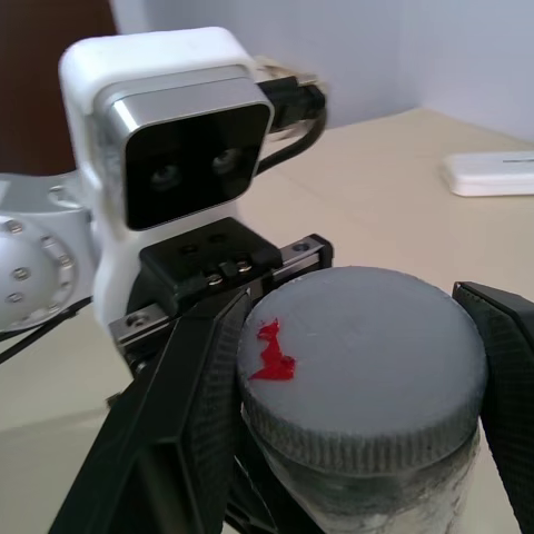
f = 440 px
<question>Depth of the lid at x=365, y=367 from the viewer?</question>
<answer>3.2 in.</answer>
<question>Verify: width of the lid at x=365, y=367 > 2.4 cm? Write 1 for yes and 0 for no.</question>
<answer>1</answer>
